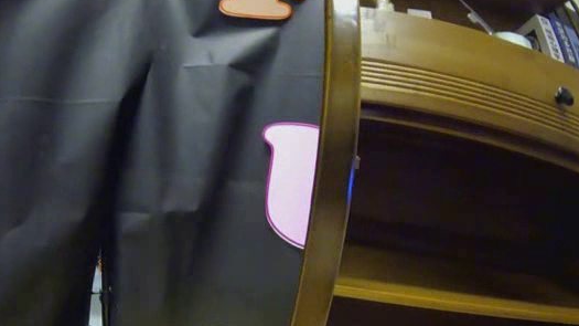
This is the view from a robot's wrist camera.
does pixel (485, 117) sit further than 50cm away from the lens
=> no
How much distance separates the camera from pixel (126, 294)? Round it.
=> 60cm
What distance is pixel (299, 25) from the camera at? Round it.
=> 81cm
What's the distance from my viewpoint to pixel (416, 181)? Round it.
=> 67cm
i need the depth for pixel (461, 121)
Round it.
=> 35cm
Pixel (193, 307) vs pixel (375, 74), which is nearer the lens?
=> pixel (375, 74)
